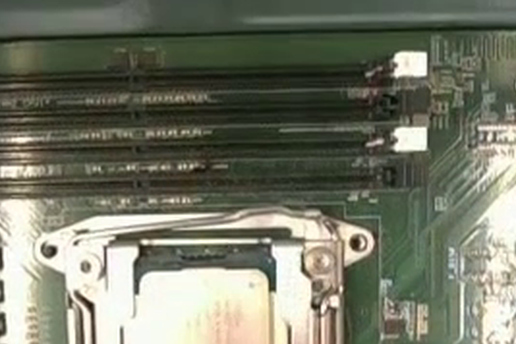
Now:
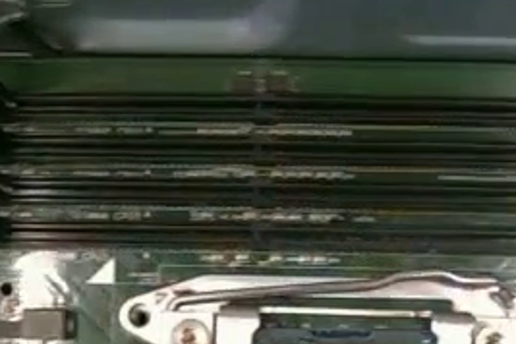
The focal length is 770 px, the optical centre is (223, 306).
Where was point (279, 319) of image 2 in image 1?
[154, 249]
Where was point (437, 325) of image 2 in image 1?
[276, 249]
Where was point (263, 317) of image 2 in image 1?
[142, 248]
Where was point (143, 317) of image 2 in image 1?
[52, 251]
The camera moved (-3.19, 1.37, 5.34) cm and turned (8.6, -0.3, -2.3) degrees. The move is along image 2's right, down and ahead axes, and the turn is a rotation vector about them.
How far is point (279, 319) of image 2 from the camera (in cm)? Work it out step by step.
Same point in image 1: (154, 249)
Lens distortion: small
Without the rotation = (154, 249) rotated by (-8.6, 0.3, 2.3) degrees = (158, 362)
Shift in x = 158 - 279 = -121 px
Pixels from centre = 158 - 223 = -65 px
Depth = (focal length × move right - pixels from centre × move ahead) / shift = (770 × (-3.19) - (-65) × 5.34) / (-121) = (-2456.3 - (-347.1)) / (-121) = -2109.2 / (-121) = 17.4 cm
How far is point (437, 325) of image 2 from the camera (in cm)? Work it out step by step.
Same point in image 1: (276, 249)
Lens distortion: small
Without the rotation = (276, 249) rotated by (-8.6, 0.3, 2.3) degrees = (280, 367)
Shift in x = 280 - 437 = -157 px
Pixels from centre = 280 - 223 = 57 px
Depth = (focal length × move right - pixels from centre × move ahead) / shift = (770 × (-3.19) - 57 × 5.34) / (-157) = (-2456.3 - 304.38) / (-157) = -2760.68 / (-157) = 17.6 cm
